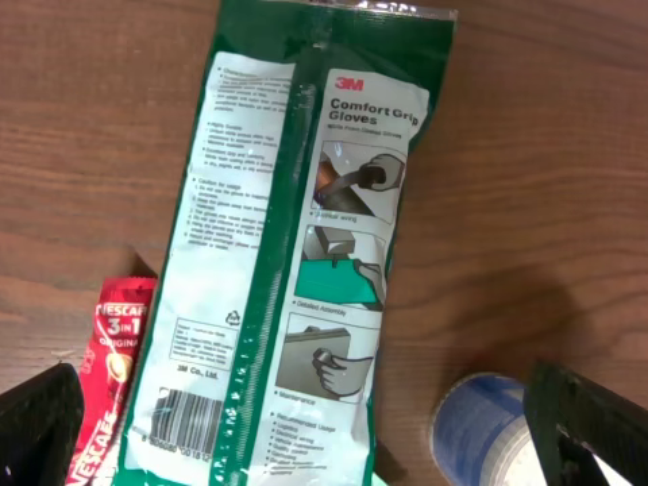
the barcode horizontal offset from tool tip: left: 2.3 in
end effector lateral offset to the packet located at <250, 411>: left: 0.9 in
forward fingertip travel left to the packet located at <250, 411>: 3.9 in
the barcode distance from lens: 9.1 in
